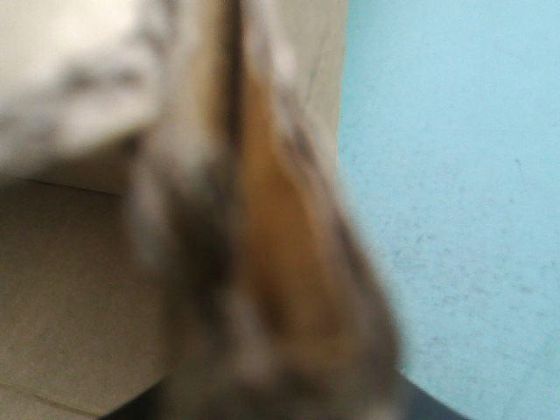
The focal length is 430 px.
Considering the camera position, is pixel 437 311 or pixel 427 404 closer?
pixel 427 404

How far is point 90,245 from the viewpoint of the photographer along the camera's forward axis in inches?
9.02

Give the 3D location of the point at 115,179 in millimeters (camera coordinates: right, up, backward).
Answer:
(-88, 5, -236)

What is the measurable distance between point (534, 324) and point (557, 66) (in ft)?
0.50

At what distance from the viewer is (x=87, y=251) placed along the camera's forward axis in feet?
0.75

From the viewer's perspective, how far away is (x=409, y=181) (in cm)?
23.1

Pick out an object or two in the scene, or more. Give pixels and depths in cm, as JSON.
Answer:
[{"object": "box", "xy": [69, 281], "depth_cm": 22.1}]

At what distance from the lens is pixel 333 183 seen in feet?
0.77

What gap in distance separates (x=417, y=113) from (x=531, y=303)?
0.11m

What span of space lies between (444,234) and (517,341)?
5.5 centimetres

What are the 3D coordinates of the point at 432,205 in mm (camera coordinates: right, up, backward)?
(79, -8, -223)

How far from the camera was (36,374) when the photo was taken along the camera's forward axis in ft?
0.66

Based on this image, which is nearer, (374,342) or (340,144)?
(374,342)

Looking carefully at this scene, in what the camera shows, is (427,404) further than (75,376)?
No

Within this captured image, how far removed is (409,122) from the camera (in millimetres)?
247

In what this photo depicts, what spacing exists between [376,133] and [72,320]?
0.19 metres

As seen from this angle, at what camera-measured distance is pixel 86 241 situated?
23.0cm

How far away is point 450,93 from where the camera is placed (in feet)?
0.83
